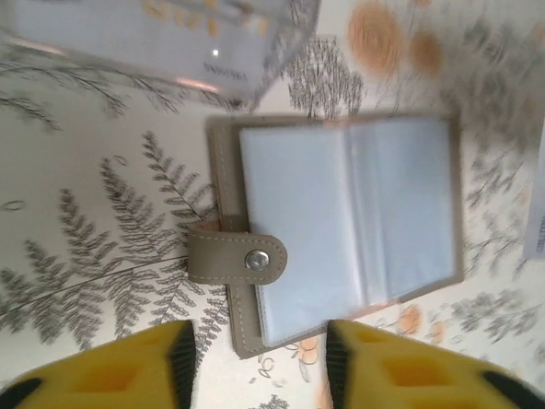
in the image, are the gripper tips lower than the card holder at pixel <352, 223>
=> yes
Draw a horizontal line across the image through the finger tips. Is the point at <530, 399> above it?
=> no
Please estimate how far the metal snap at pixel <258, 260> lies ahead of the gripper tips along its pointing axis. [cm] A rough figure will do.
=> 5 cm
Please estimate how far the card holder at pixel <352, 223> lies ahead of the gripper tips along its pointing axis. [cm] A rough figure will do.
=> 9 cm
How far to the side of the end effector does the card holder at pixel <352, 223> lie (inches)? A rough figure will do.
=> right 2 in
